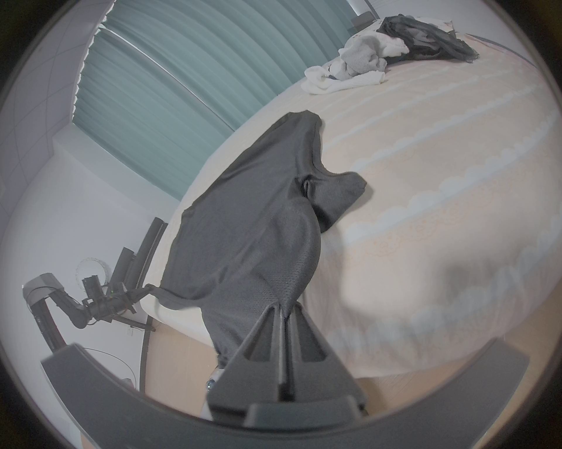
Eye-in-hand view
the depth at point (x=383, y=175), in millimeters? It's roughly 125 millimeters from the lens.
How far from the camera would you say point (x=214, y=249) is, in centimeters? It's roughly 26.2 centimeters from the lens.
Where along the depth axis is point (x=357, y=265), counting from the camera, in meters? 0.106 meters or so.
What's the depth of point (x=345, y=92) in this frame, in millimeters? 266 millimeters, roughly.
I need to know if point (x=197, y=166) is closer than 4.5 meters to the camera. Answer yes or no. Yes
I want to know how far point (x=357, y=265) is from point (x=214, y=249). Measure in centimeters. About 23.8 centimeters apart.
